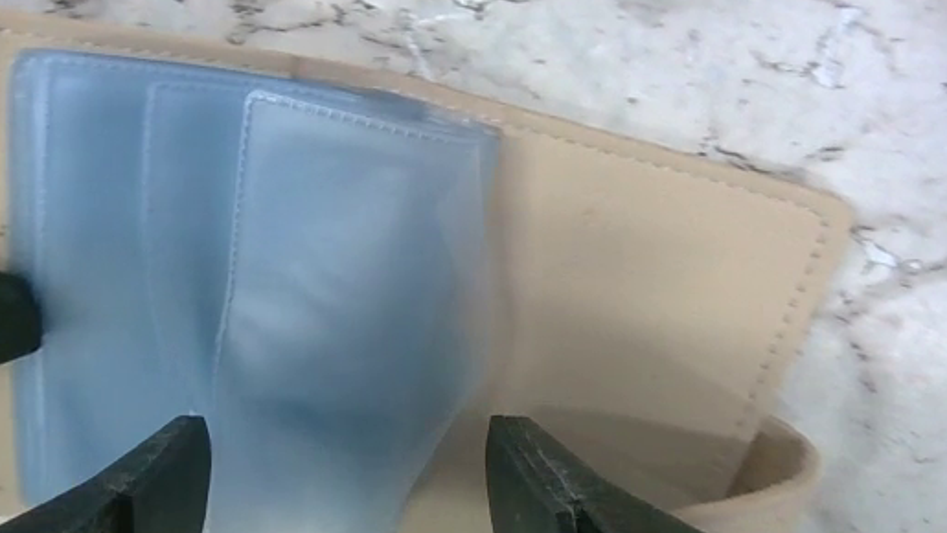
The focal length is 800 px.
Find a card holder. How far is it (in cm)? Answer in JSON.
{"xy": [247, 208], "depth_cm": 13.9}
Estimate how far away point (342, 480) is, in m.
0.16
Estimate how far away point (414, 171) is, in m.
0.13
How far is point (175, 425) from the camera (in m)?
0.14
